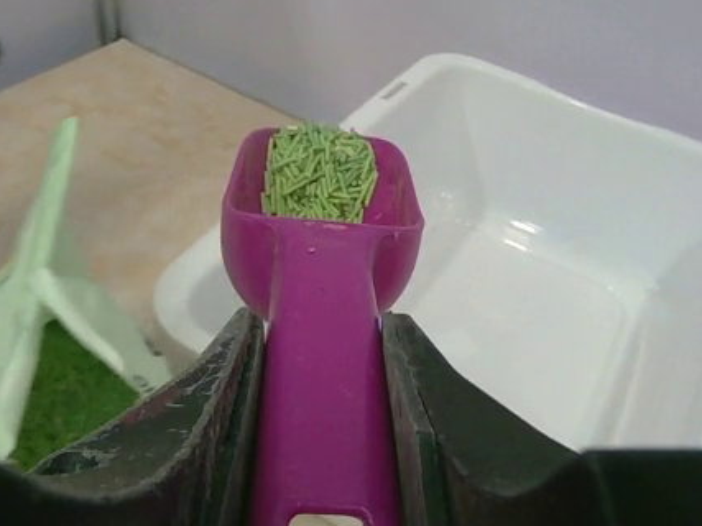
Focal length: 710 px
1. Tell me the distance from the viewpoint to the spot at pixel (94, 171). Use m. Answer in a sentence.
The spot at pixel (94, 171) appears at a camera distance of 0.713 meters.
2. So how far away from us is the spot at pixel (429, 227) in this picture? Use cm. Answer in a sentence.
The spot at pixel (429, 227) has a depth from the camera of 70.3 centimeters.
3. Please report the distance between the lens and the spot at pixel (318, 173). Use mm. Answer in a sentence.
In this image, the depth of the spot at pixel (318, 173) is roughly 223 millimeters.
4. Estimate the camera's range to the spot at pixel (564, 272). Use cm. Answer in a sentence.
In camera coordinates, the spot at pixel (564, 272) has a depth of 67.9 centimeters.
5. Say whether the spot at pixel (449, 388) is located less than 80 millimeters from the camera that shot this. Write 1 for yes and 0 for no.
0
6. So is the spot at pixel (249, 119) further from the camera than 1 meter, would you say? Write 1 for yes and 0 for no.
0
